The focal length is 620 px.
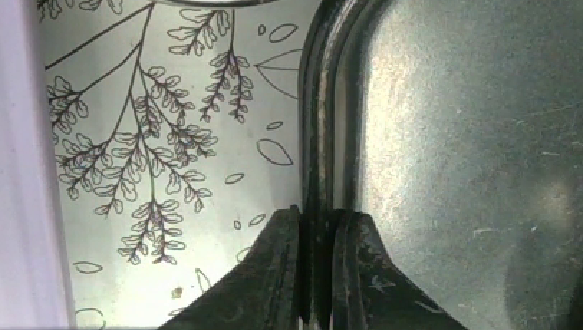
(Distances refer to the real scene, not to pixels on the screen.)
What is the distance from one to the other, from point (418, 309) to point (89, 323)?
0.104 meters

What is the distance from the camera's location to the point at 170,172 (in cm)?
14.7

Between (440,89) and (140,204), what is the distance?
0.249 feet

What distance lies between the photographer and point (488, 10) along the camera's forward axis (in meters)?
0.135

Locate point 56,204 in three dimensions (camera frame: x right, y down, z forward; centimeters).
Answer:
(-5.4, 0.9, 14.7)

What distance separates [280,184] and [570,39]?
0.077 m

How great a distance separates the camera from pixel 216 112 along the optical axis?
14.2 cm

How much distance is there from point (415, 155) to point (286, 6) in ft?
0.156

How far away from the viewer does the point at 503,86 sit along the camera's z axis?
5.65 inches

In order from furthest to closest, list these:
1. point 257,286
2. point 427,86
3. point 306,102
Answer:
point 427,86 > point 306,102 > point 257,286

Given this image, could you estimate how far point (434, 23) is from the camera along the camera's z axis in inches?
5.34

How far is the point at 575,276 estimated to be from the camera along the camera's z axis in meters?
0.170

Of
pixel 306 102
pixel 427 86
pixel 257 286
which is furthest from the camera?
pixel 427 86

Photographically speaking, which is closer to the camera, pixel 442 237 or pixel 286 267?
pixel 286 267

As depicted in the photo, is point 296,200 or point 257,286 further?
point 296,200

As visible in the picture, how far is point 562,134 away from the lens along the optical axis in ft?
0.494

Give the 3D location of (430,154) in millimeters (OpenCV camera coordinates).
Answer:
(34, -3, 149)

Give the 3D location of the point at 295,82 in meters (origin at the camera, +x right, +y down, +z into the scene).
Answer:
(0.001, -0.019, 0.141)

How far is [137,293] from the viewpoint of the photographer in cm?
15.9

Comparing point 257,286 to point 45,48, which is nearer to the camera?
point 257,286

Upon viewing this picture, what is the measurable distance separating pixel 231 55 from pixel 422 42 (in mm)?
43

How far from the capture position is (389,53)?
13.8cm

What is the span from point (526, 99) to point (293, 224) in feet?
0.215
